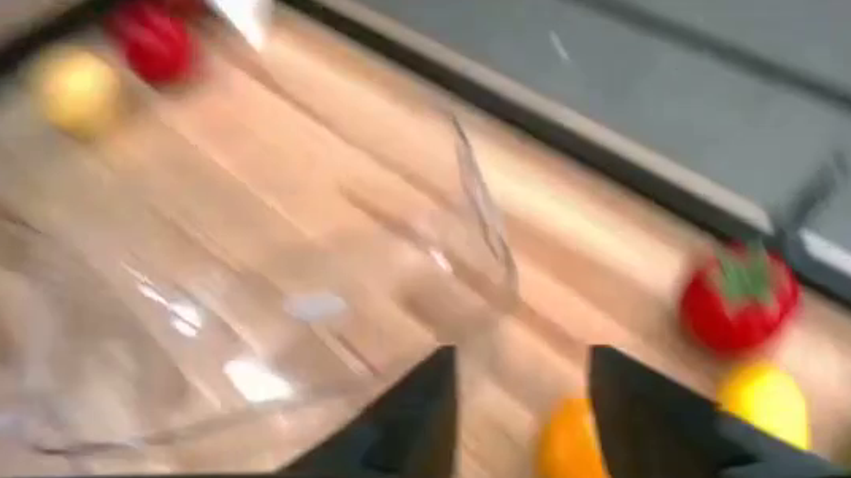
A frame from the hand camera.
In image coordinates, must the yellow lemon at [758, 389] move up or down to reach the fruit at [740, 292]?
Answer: up
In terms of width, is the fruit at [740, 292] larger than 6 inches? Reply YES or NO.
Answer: NO
